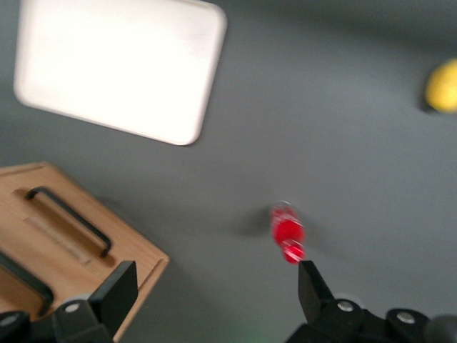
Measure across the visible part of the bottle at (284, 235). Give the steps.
True size ≈ 5.5 cm
Edge pixels: (274, 241), (302, 225)
Apparent size = √((302 - 274)² + (241 - 225)²) = 32 px
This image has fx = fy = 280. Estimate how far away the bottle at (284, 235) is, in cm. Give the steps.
Distance from the camera = focal length × true size / apparent size = 280 × 5.5 / 32 = 48.1 cm
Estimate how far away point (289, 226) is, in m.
0.460
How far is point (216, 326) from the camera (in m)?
0.641
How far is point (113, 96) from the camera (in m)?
0.556
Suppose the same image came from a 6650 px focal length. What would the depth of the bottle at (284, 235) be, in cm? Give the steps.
Distance from the camera = focal length × true size / apparent size = 6650 × 5.5 / 32 = 1143.0 cm
